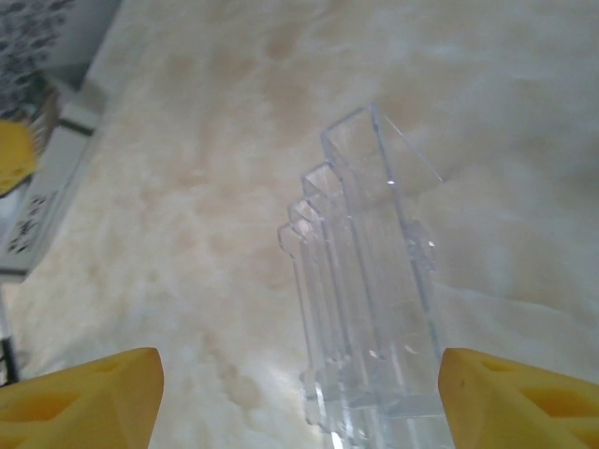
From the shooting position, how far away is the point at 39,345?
0.455 metres

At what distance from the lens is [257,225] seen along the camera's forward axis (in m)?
0.282

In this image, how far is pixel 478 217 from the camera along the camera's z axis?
19.3 centimetres

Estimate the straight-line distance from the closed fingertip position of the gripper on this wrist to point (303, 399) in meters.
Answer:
0.156

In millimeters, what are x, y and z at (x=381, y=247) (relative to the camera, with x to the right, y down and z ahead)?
(49, 11, 221)

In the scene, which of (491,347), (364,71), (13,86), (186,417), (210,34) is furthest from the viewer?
(13,86)

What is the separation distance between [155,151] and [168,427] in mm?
263

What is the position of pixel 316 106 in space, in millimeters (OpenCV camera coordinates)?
(13, -90, 271)

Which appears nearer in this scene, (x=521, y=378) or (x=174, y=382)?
(x=521, y=378)

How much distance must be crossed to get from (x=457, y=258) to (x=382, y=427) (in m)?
0.101

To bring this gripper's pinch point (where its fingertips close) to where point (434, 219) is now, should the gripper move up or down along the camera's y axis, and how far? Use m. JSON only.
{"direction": "up", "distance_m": 0.040}

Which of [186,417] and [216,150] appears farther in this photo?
[216,150]

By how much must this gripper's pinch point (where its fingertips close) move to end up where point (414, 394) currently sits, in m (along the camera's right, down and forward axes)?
(0.060, 0.052, 0.100)

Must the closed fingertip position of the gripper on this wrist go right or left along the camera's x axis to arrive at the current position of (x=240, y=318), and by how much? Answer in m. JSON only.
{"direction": "left", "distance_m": 0.045}

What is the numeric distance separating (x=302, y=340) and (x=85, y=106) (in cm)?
42.9

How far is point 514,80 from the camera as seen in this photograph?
0.195 metres

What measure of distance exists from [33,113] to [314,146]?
1.551ft

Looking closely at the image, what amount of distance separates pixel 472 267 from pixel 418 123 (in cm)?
9.1

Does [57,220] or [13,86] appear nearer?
[57,220]

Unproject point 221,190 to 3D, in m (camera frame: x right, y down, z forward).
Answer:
(-0.067, -0.033, 0.314)

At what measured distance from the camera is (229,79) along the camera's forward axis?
0.337 metres

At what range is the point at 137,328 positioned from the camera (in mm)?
346

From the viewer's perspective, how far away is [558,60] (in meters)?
0.185

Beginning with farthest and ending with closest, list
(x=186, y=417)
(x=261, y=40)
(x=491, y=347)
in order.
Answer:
(x=261, y=40) → (x=186, y=417) → (x=491, y=347)

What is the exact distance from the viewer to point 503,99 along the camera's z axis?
0.197 meters

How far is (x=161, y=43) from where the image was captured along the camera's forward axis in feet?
1.399
